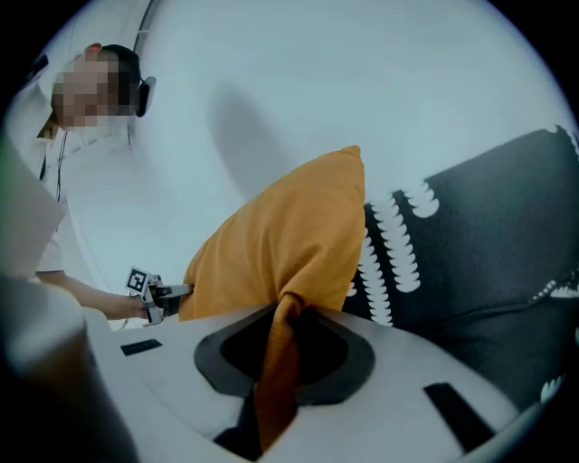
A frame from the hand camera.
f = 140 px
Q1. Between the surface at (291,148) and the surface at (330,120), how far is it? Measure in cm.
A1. 11.1 cm

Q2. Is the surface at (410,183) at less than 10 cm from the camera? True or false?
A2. False

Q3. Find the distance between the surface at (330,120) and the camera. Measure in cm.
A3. 22.6 cm

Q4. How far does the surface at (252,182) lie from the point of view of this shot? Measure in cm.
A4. 41.9 cm

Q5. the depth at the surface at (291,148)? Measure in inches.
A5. 11.8 in

